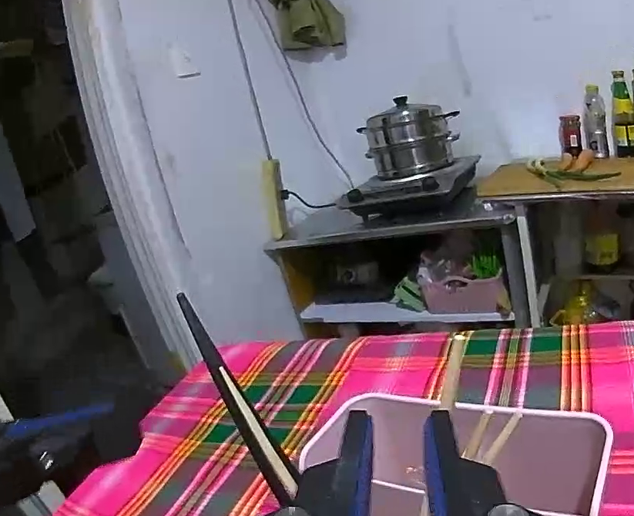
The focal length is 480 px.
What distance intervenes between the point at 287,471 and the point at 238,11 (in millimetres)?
1443

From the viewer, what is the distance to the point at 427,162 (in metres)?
1.254

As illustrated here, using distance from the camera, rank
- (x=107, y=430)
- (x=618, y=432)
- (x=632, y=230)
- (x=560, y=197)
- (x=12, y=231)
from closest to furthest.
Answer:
(x=107, y=430), (x=618, y=432), (x=560, y=197), (x=632, y=230), (x=12, y=231)

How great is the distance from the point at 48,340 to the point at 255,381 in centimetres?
268.0

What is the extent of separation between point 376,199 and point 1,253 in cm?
239.6

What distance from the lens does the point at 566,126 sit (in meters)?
1.245

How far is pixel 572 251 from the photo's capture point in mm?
1255

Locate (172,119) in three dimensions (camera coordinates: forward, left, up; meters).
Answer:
(1.184, 0.388, 0.366)

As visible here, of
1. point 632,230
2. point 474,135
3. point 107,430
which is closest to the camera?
point 107,430

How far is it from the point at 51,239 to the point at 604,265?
2.962 metres

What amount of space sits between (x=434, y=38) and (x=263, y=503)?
4.713ft

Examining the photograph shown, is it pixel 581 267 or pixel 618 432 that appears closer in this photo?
pixel 618 432

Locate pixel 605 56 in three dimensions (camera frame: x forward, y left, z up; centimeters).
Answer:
(111.8, -81.3, 62.4)

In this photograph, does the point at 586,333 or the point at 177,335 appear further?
the point at 177,335

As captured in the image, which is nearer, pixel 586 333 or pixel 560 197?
pixel 586 333

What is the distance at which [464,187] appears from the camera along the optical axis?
1.296 meters

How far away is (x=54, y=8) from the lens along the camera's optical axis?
1.916 meters

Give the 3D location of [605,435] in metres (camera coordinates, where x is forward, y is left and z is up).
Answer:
(0.165, -0.122, -0.075)

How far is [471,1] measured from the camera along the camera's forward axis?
4.195 feet

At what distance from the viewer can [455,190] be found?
1.172 metres

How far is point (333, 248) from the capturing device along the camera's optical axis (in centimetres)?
149.2

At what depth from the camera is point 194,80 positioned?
1.226 metres

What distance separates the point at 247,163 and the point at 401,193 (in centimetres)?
47.1
